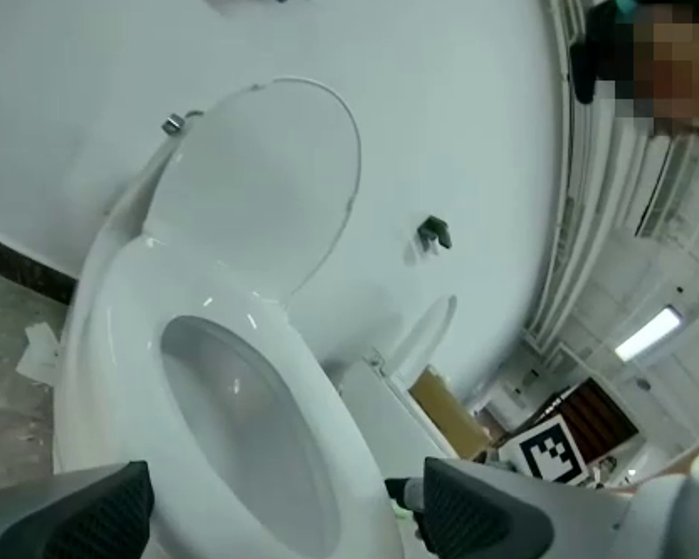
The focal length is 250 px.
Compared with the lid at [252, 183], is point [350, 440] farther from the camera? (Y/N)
N
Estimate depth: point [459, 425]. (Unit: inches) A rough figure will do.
55
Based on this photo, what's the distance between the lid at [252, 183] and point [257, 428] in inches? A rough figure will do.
16
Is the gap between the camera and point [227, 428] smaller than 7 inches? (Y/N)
N
